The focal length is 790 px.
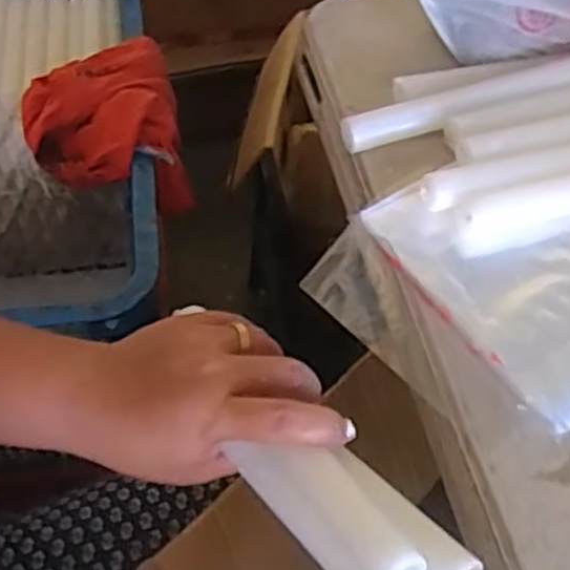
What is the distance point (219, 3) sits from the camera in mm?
1294

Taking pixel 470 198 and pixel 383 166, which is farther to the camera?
pixel 383 166

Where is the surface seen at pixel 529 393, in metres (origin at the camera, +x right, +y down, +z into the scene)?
(0.118, 0.052, 0.401)

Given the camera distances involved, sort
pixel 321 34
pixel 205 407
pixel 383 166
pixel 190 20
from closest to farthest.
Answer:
pixel 205 407
pixel 383 166
pixel 321 34
pixel 190 20

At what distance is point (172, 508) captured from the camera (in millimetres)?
515

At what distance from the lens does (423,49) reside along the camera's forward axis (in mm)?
569

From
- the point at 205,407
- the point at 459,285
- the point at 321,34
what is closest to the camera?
the point at 205,407

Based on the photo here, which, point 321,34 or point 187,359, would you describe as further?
point 321,34

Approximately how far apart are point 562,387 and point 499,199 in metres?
0.113

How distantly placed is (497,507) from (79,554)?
254 mm

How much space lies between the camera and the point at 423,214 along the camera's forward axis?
18.18 inches

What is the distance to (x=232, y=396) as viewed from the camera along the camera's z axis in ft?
1.206

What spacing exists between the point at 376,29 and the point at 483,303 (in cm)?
24.6

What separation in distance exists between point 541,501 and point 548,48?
1.016ft

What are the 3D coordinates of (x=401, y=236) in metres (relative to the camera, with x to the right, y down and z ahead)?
(0.065, -0.028, 0.454)

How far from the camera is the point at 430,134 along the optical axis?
0.512 metres

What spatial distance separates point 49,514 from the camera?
507mm

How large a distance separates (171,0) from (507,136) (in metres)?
0.931

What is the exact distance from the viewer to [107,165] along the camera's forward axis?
0.719 m

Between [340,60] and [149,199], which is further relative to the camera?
[149,199]

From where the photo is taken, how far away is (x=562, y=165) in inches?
18.54

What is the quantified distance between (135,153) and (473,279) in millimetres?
372

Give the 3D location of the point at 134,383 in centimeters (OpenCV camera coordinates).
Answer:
(-7.3, 4.7, 37.7)
